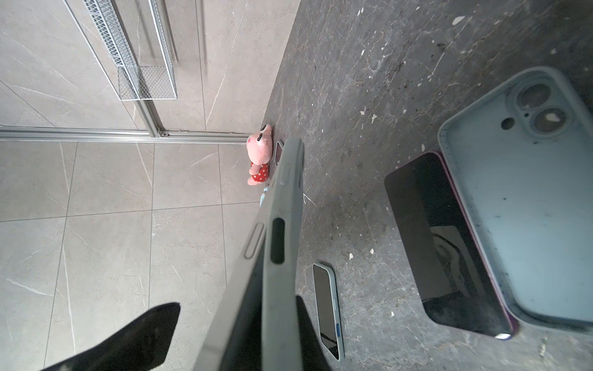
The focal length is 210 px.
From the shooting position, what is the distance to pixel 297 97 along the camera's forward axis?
502 mm

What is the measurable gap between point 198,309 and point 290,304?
81.8 cm

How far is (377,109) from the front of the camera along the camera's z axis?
266 mm

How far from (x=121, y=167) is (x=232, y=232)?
1.584ft

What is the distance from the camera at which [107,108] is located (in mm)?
695

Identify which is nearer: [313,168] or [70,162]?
[313,168]

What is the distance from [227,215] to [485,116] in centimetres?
81.1

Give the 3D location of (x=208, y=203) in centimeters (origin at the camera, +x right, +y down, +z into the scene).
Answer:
(-30.6, 6.8, 84.8)

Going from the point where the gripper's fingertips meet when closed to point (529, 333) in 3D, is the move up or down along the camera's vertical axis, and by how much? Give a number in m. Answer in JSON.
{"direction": "down", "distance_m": 0.046}

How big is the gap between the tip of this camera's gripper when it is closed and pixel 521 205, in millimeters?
179

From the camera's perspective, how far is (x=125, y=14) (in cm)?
46.5

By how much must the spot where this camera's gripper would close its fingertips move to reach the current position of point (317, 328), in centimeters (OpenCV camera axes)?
(7.5, 24.3, 36.2)

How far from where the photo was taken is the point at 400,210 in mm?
233

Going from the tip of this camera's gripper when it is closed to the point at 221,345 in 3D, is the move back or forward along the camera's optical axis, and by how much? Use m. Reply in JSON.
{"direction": "back", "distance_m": 0.037}

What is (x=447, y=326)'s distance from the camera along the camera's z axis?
19.4 cm

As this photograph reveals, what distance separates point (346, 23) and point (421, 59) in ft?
0.527

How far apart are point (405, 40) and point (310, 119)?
0.230 m

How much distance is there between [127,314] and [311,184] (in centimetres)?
71.6

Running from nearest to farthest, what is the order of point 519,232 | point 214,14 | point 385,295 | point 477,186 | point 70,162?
point 519,232
point 477,186
point 385,295
point 214,14
point 70,162

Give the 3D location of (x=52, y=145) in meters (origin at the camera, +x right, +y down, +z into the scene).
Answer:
(-0.835, -0.140, 0.749)

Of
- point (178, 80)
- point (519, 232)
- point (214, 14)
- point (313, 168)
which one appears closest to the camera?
point (519, 232)

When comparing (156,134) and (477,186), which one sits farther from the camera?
(156,134)

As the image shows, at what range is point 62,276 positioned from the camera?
2.133 feet

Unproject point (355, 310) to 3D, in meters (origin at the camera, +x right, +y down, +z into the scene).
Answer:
(0.113, 0.184, 0.328)

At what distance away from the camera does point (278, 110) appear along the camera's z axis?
2.116 ft

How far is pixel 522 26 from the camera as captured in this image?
0.466 feet

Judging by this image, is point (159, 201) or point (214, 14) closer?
point (214, 14)
